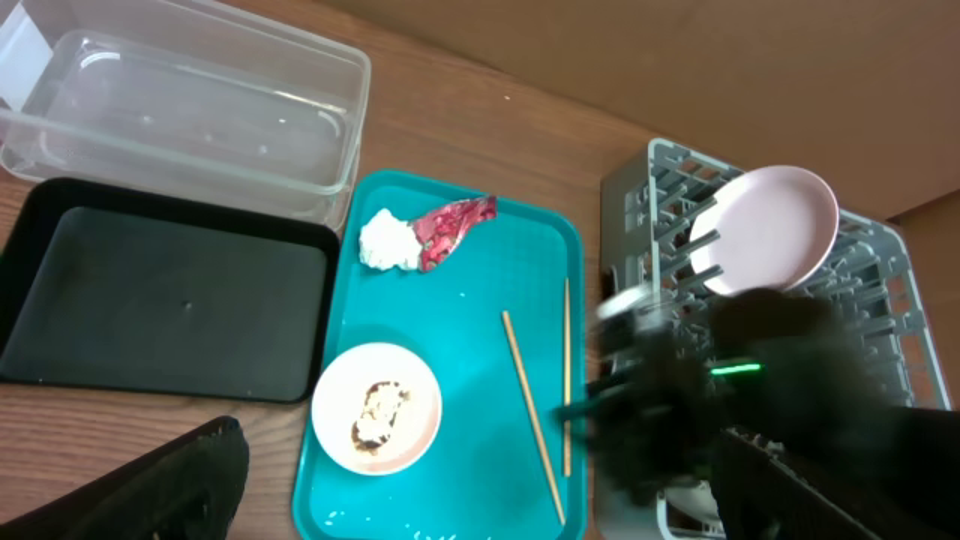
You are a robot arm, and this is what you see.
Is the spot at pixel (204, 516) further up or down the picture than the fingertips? The spot at pixel (204, 516) is further down in the picture.
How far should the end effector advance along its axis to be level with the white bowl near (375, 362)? 0.326 metres in the pointing direction.
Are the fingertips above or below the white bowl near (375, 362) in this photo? The fingertips appear below the white bowl near (375, 362) in the photo.
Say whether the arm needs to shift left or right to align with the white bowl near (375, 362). That's left.
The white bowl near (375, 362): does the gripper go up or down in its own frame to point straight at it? Move down.
